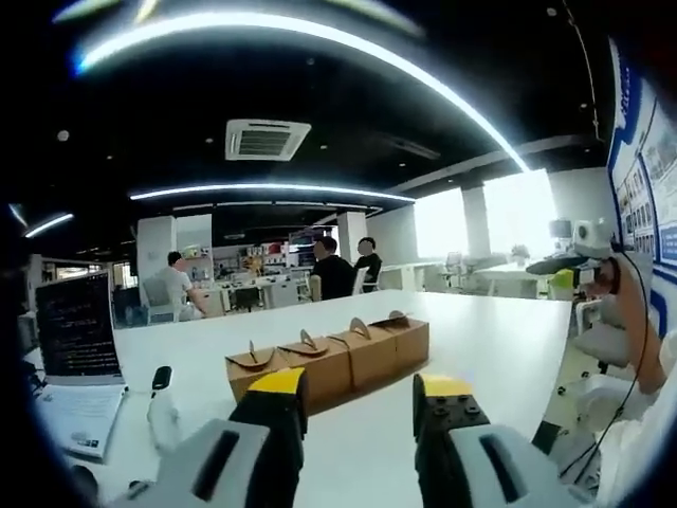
<question>Does point <394, 234> appear closer to the camera than the white table @ <497, 339> in this picture? (Y/N)</question>
<answer>N</answer>
<question>Need depth of point <412, 258> from the camera. Tell me briefly.</question>
<answer>It's 5.68 m away.</answer>
<question>By what amount is point <274, 213> deeper than point <535, 213>? Tell me briefly.</question>
<answer>I'd say 2.34 m.</answer>
<question>What's the distance to point <395, 221> from the camera position? Tell me briefly.</question>
<answer>That's 6.00 m.</answer>
